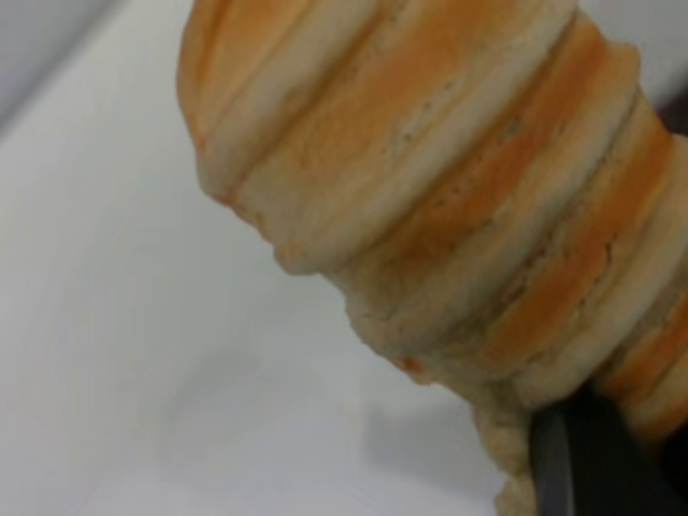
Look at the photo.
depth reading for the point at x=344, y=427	31.4 cm
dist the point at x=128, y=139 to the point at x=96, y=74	4.4 cm
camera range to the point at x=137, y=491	33.8 cm
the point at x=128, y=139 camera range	36.0 cm
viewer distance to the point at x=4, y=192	37.8 cm
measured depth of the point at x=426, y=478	30.2 cm
